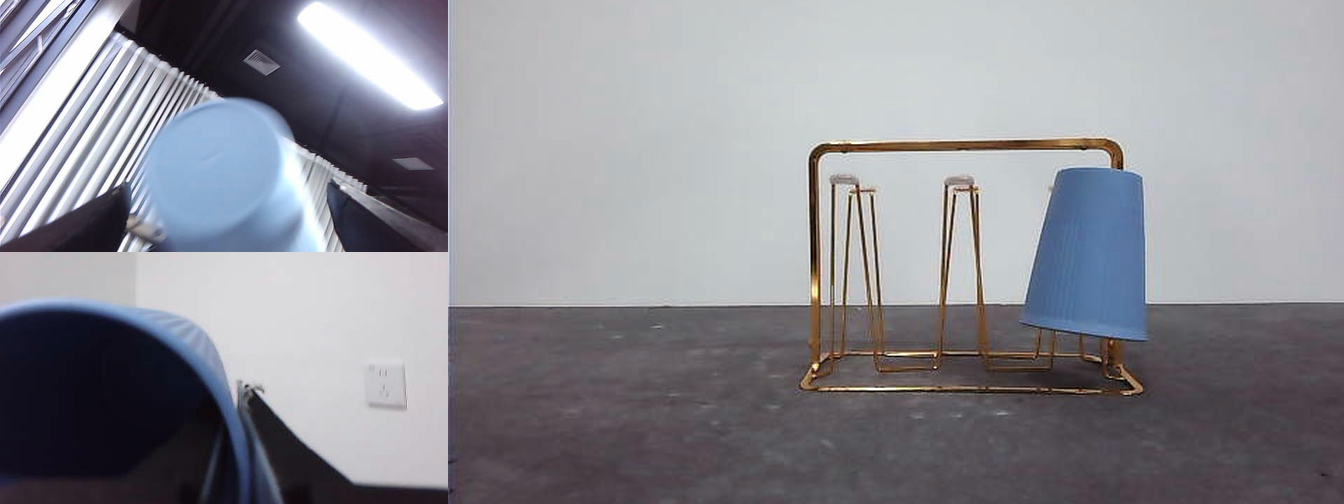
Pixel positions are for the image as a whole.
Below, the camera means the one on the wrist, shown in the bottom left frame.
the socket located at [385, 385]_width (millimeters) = 88
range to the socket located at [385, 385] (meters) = 0.960
